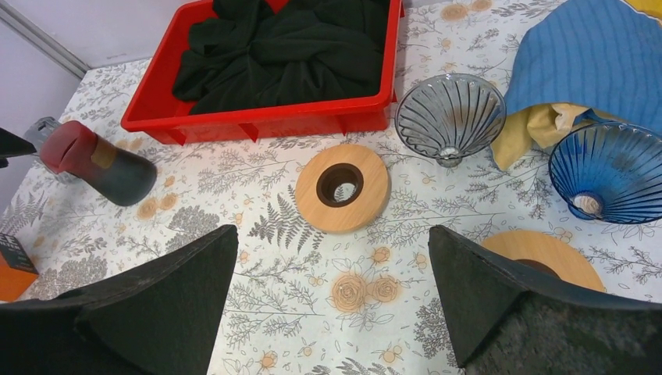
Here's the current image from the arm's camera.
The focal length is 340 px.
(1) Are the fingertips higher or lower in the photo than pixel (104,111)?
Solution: The fingertips are lower in the photo.
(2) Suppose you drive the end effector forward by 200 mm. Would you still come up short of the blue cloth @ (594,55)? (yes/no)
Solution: yes
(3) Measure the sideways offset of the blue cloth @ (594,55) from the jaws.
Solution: Compared with the fingertips, the blue cloth @ (594,55) sits off to the side by 262 mm to the right.
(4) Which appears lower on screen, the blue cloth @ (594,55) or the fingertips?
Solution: The fingertips are lower in the camera image.
